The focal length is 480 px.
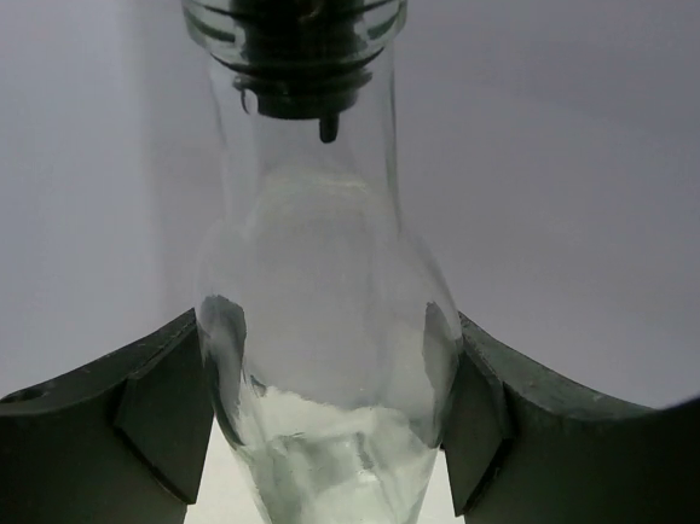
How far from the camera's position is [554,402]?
7.1 centimetres

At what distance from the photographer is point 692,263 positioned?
1.535 feet

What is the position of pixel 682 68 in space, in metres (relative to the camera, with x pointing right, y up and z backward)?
(0.279, 0.163, -0.395)

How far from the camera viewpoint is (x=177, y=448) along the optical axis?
104 millimetres

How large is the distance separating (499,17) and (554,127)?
0.112 meters

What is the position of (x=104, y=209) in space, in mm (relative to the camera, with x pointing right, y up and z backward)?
(-278, 59, -531)

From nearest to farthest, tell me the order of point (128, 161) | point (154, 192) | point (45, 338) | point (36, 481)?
1. point (36, 481)
2. point (45, 338)
3. point (128, 161)
4. point (154, 192)

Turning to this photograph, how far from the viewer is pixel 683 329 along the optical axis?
50.7cm

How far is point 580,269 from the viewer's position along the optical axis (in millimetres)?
510

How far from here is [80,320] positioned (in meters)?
0.545

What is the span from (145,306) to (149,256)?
0.076m

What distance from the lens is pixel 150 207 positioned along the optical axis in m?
0.610

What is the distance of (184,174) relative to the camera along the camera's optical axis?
57.9 cm

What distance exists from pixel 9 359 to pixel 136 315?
0.626 ft

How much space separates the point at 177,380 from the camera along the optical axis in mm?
104

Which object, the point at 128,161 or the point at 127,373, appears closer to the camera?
the point at 127,373

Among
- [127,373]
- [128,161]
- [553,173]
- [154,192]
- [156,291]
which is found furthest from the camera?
[156,291]

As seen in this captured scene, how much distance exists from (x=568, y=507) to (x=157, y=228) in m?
0.645

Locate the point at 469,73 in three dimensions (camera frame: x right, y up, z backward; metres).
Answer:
(0.113, 0.178, -0.445)

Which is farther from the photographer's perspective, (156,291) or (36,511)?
(156,291)

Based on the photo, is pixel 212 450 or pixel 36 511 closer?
pixel 36 511

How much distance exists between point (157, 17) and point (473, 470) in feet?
1.683

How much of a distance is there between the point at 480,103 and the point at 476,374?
1.354 ft
